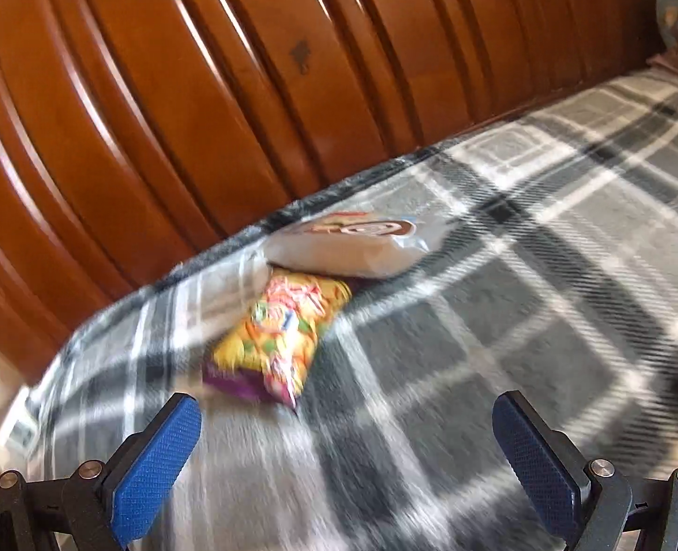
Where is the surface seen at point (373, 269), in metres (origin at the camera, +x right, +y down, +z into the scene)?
(0.023, -0.004, 0.212)

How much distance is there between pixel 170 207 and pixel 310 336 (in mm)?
237

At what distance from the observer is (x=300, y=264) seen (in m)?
0.24

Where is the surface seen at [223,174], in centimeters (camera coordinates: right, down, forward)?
(-12.7, -11.1, 31.7)

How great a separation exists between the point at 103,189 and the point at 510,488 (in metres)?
0.44

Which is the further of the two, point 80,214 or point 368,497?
point 80,214

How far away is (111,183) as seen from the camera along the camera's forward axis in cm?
27.8

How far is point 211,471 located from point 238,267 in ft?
0.69

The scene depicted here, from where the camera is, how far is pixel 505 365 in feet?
0.52

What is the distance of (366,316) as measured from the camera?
0.23m

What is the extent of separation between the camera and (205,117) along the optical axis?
0.918ft

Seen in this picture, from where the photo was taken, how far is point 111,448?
0.20m

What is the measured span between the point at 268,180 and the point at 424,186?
0.17 m

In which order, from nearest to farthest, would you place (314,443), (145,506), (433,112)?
(145,506) → (314,443) → (433,112)

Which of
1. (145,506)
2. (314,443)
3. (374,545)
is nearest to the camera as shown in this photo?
(145,506)

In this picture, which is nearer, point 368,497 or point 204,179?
point 368,497

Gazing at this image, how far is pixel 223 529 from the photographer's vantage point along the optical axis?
0.14m

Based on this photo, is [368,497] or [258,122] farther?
[258,122]

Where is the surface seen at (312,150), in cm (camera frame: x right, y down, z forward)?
(-3.0, -14.0, 33.1)

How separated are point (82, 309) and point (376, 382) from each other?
1.365 feet

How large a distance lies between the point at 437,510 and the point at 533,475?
0.08m

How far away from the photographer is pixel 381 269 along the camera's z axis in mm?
211

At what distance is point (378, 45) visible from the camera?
28.2 cm
